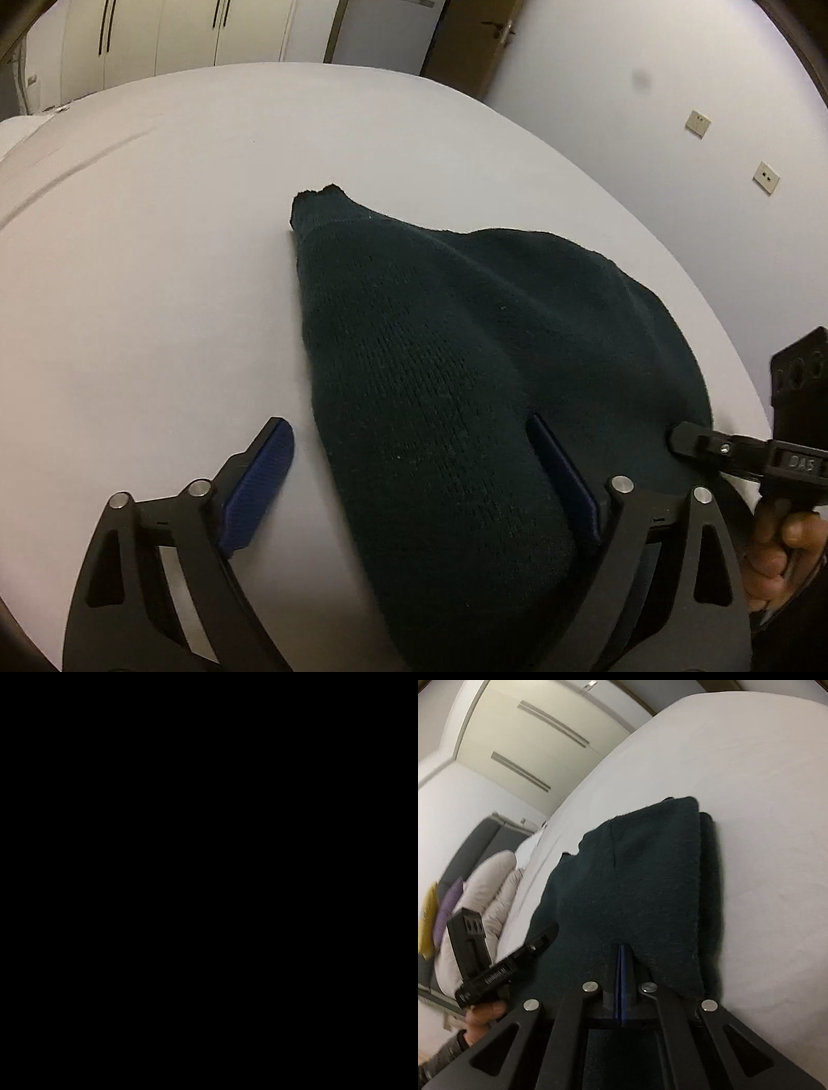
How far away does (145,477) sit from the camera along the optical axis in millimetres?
68

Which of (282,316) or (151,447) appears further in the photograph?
(282,316)

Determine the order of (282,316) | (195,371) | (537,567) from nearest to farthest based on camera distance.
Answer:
(537,567), (195,371), (282,316)

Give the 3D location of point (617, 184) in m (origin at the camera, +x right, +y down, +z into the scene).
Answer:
(0.960, -0.709, 1.164)

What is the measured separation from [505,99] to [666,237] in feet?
4.389

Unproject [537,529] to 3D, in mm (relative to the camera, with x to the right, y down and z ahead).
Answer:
(31, 49, 66)

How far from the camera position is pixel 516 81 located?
4.822 ft

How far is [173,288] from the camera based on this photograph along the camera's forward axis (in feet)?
0.375

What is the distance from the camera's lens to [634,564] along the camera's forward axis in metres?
0.040

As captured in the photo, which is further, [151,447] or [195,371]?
[195,371]

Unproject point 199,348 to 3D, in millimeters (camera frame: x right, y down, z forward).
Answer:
(-82, 5, 103)

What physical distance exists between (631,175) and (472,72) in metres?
1.507

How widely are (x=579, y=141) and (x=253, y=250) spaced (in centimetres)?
175.2

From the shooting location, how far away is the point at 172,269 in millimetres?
120

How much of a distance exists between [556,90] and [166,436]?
79.92 inches

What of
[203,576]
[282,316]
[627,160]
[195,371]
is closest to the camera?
[203,576]

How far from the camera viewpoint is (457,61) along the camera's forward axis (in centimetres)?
184.1

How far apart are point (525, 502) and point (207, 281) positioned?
5.88 inches

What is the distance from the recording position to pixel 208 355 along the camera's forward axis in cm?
10.3

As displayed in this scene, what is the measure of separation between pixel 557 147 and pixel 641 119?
54.6cm

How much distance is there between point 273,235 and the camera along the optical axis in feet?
0.501

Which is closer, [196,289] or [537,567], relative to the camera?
[537,567]

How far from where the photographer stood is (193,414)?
0.290 ft
